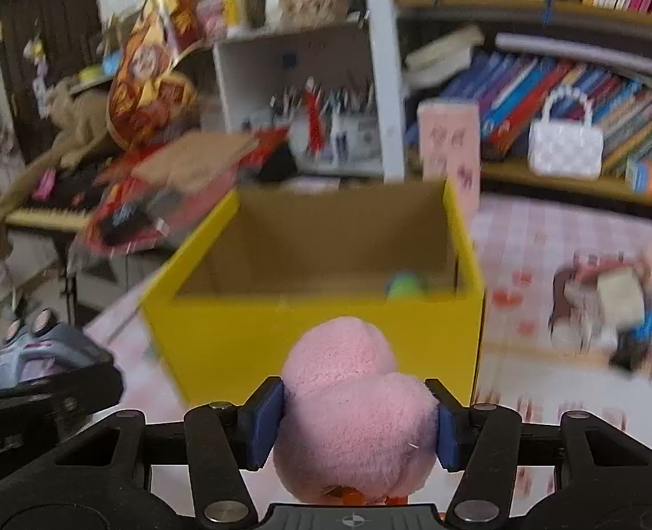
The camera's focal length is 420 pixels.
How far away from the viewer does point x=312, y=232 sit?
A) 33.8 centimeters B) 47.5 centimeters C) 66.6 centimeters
B
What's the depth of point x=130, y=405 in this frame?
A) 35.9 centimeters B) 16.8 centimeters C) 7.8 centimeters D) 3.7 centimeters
A
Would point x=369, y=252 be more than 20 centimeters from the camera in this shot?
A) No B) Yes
B
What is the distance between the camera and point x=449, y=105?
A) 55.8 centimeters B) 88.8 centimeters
A
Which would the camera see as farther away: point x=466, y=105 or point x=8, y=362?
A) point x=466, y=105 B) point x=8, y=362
A
